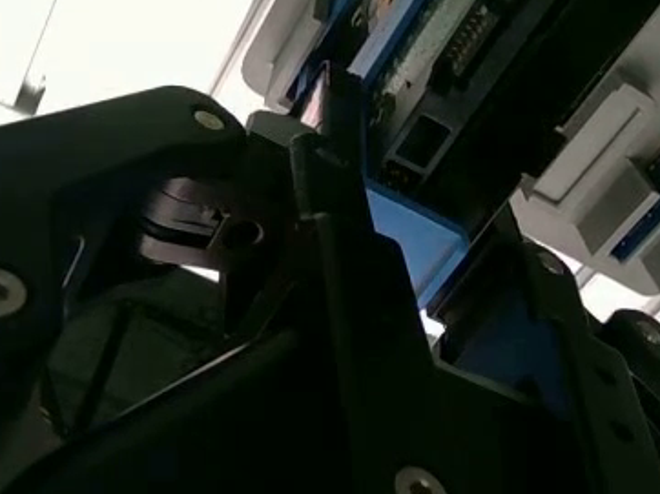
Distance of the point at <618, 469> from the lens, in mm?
83 millimetres
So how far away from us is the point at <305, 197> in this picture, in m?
0.107 metres
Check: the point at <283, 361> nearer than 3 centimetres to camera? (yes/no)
no
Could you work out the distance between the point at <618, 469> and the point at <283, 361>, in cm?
4.0 centimetres
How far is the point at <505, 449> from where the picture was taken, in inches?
3.4 inches
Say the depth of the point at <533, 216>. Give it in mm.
288 millimetres
